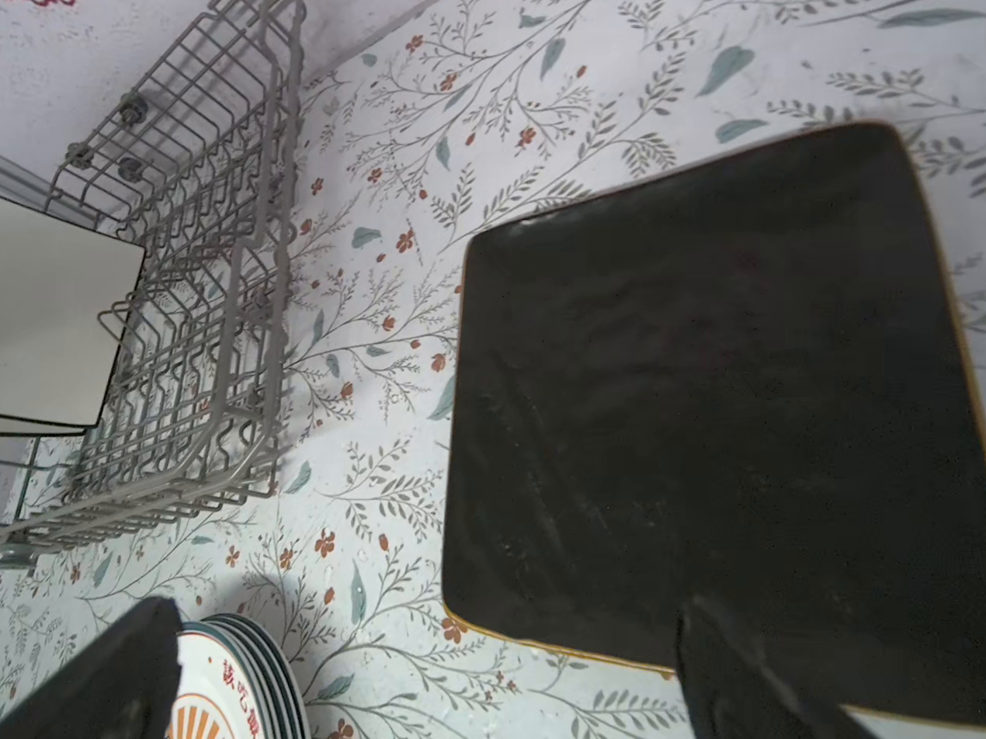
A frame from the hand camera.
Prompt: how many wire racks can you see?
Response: One

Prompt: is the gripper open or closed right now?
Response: Open

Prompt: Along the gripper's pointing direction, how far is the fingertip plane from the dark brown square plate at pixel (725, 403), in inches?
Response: Approx. 4.8 in

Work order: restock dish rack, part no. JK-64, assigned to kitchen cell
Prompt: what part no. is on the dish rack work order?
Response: JK-64

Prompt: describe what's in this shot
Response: A dark square mat or board lies on a floral-patterned surface, with a grey wire rack holding a white item at upper left and a stack of plates with red characters at lower left.

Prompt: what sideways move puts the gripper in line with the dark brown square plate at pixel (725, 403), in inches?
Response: 5.0 in right

